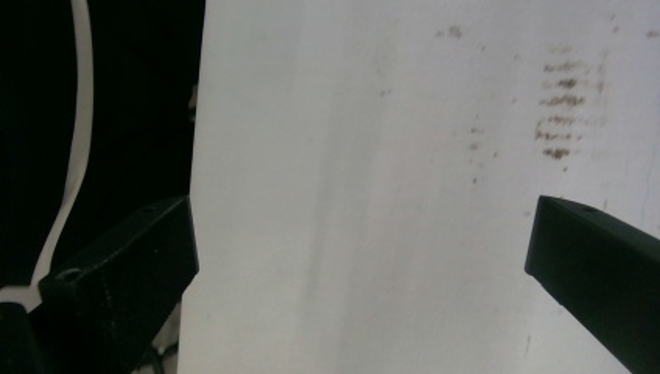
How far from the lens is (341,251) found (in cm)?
22.6

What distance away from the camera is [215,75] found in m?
0.221

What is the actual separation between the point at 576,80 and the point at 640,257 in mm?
199

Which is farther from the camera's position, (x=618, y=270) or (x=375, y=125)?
(x=375, y=125)

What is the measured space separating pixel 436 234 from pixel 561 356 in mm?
119

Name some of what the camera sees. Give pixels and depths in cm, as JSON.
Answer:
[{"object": "white sheet", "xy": [351, 156], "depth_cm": 22.2}]

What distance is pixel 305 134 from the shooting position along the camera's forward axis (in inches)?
8.73

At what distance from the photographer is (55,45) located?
0.918 feet

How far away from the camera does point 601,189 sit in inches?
8.66

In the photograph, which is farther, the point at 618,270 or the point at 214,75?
the point at 214,75

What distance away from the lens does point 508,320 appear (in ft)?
0.743

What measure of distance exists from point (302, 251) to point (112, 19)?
0.910 feet

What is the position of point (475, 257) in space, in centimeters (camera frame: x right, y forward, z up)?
(9.7, 22.4, -4.7)

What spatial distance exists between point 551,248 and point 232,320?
0.668ft

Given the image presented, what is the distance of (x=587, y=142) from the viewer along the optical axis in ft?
0.716

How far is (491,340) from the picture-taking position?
0.747ft

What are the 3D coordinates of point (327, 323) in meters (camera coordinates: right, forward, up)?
(-0.001, 0.229, -0.093)

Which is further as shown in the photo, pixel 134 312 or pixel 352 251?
pixel 352 251
